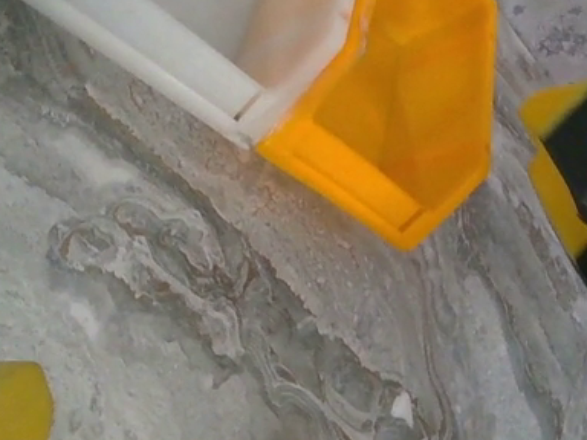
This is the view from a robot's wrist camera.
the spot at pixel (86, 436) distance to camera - 23.9 centimeters
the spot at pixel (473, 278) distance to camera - 44.1 centimeters
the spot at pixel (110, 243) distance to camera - 26.0 centimeters
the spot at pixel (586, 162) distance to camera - 23.6 centimeters
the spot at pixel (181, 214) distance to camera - 28.5 centimeters
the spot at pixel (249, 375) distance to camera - 29.5 centimeters
